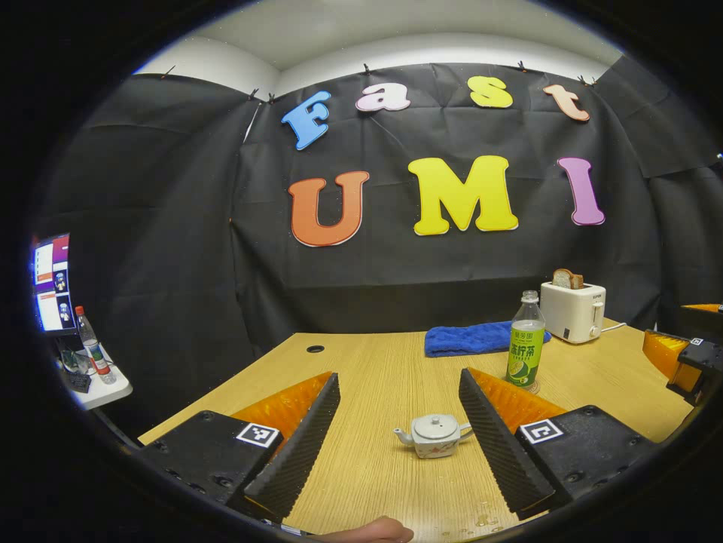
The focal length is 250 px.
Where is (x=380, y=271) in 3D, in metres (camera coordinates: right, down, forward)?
(0.060, 0.001, 0.751)

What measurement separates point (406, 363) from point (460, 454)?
32.9 cm

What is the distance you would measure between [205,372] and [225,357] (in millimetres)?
112

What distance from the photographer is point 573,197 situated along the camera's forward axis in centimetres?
53.6

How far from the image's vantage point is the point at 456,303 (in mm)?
695

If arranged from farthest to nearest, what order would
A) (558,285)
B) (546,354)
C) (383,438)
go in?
(558,285), (546,354), (383,438)

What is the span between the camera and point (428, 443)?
0.19m

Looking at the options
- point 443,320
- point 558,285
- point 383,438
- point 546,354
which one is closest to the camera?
point 383,438

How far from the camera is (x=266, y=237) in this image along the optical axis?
83.9 cm

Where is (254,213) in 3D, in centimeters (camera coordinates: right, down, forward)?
(-41.8, -25.1, 84.6)

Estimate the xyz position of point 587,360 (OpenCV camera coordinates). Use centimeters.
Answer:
(49.5, 22.6, 31.9)

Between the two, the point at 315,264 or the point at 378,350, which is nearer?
the point at 378,350

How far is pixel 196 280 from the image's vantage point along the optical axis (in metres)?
0.69

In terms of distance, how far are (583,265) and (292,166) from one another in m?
1.14

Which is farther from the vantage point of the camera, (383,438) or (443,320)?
(443,320)

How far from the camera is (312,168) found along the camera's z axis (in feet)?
2.69

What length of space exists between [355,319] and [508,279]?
1.698 ft

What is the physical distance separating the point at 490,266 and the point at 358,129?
2.460ft

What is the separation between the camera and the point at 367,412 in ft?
1.13

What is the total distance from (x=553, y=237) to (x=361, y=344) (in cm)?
72.5

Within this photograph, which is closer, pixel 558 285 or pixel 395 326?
pixel 558 285

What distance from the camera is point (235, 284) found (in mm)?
840

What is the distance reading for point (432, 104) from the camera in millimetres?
702
